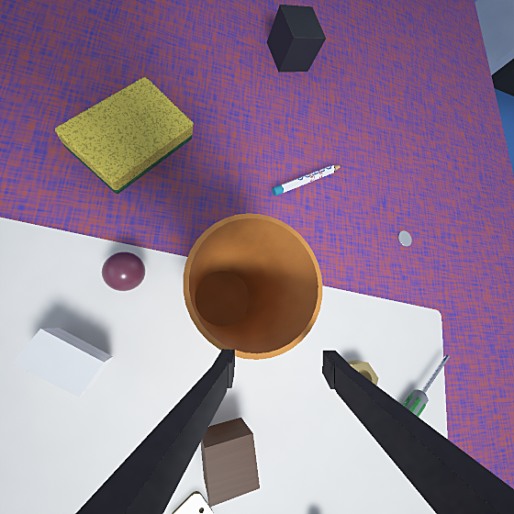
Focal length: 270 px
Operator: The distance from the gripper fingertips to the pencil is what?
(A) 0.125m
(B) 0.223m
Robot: (B)
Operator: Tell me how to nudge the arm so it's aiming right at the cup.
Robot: left 0.015m, up 0.019m
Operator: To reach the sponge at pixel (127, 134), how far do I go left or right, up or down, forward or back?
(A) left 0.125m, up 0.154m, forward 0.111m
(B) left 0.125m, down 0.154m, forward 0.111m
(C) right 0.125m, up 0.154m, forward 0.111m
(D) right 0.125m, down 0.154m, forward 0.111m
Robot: (A)
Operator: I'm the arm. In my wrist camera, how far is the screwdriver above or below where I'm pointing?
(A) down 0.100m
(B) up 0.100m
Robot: (A)
